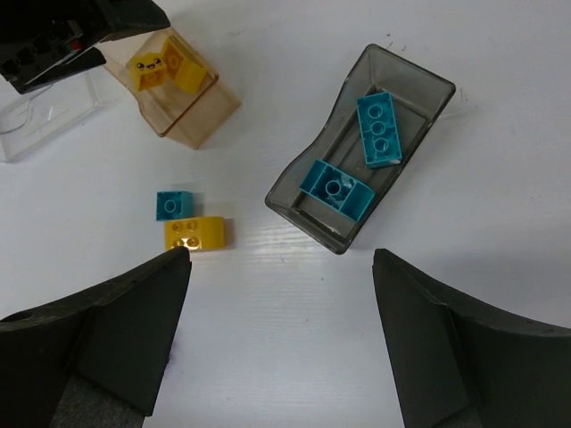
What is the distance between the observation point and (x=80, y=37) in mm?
227

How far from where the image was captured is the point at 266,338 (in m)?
0.348

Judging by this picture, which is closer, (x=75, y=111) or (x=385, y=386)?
(x=385, y=386)

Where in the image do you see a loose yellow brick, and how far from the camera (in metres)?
(195, 234), 0.335 metres

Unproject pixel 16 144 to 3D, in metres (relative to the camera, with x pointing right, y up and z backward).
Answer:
(-0.360, 0.086, -0.450)

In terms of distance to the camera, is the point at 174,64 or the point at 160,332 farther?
the point at 174,64

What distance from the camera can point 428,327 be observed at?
88mm

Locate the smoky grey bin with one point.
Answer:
[294,207]

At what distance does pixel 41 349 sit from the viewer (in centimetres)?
6.4

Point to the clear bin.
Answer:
[45, 124]

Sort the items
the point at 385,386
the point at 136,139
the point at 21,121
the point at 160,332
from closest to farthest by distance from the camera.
the point at 160,332 < the point at 385,386 < the point at 136,139 < the point at 21,121

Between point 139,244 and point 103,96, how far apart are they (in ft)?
0.625

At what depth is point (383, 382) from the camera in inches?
12.54

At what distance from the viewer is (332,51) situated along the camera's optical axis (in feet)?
1.178

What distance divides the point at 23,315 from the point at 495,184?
1.111 feet

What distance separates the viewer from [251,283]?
0.356 m

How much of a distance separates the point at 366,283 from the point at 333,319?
0.047 m

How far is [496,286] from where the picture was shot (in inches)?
11.93

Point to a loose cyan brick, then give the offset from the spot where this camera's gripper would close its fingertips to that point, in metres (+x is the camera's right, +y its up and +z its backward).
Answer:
[174, 204], offset (-0.120, 0.026, -0.220)

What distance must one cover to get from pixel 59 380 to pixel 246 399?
0.318 metres

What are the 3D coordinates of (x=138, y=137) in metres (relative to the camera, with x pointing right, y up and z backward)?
(-0.180, 0.086, -0.406)
